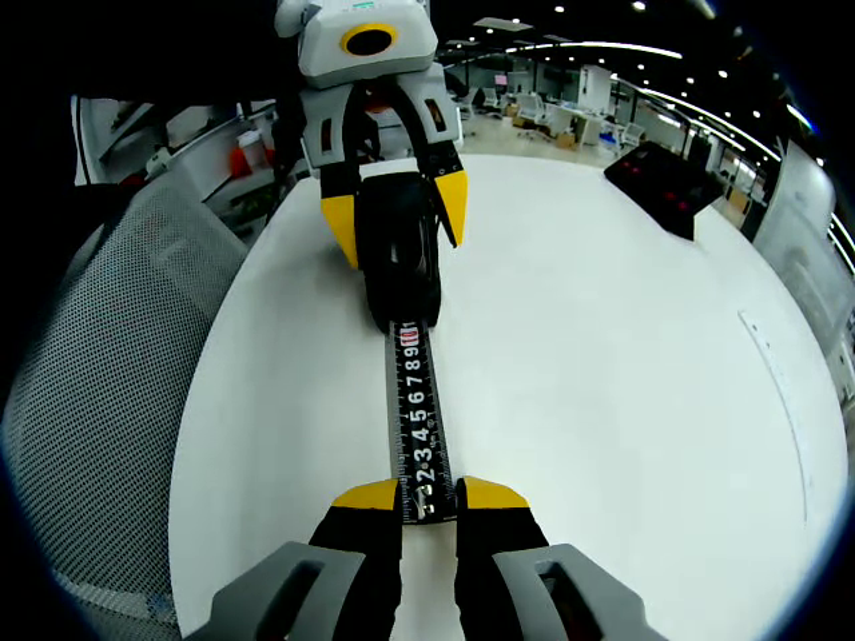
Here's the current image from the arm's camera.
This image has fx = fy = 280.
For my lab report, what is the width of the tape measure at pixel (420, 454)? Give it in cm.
A grasp on the tape measure at pixel (420, 454) requires a jaw opening of about 2.4cm.
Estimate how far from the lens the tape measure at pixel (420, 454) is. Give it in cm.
Looking through the camera, the tape measure at pixel (420, 454) is about 12.0cm away.
